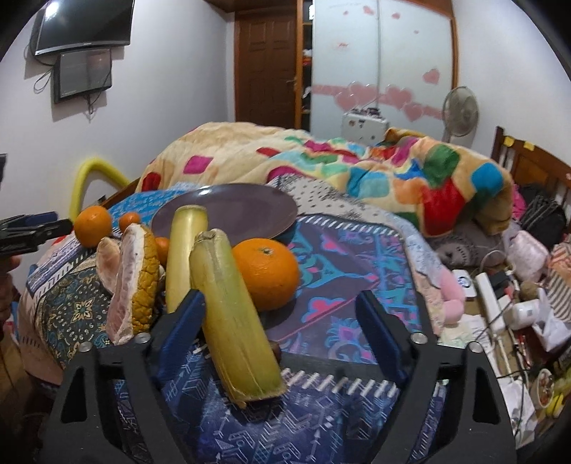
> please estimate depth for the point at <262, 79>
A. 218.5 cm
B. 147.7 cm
A.
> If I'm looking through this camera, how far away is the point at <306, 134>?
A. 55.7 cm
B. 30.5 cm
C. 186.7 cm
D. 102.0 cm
D.
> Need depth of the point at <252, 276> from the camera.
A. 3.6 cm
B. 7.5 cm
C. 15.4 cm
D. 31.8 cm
C.
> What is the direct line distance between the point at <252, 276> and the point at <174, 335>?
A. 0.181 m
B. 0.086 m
B.
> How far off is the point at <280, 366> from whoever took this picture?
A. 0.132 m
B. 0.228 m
A.
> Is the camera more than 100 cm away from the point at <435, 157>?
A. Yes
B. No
B.
